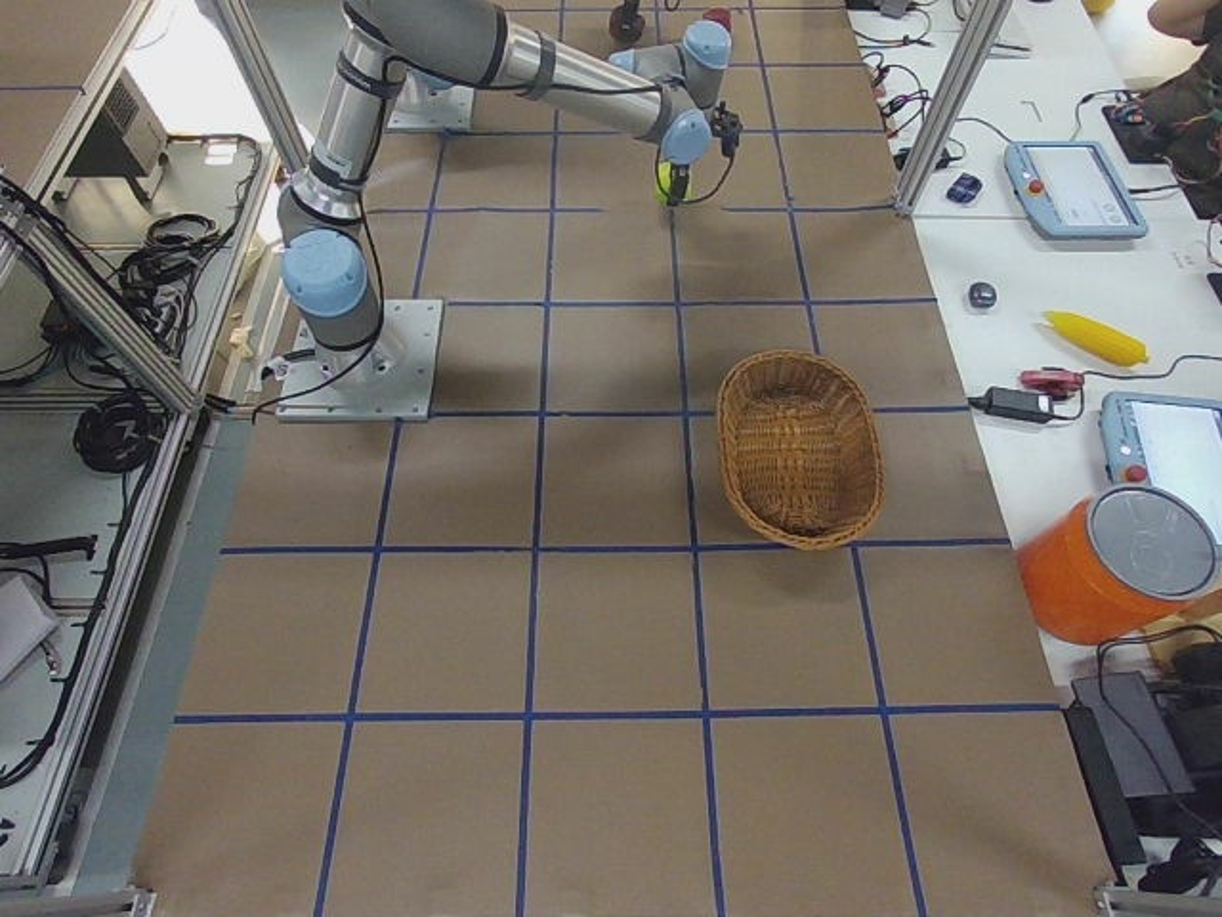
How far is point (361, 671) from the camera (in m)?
0.98
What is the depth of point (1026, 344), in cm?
134.3
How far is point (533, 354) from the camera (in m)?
1.24
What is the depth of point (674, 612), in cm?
101.4
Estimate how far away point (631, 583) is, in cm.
103.5
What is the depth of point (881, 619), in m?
1.00
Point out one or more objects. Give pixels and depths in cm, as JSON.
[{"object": "blue checkered pouch", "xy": [965, 188], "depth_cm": 152.5}, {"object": "red small tool", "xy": [1053, 381], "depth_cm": 127.2}, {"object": "orange cylinder container", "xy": [1119, 560], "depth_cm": 91.1}, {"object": "wicker basket", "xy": [800, 438], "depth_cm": 113.3}, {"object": "dark round puck", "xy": [980, 295], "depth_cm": 138.3}, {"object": "aluminium frame post", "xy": [980, 39], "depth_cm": 109.9}]
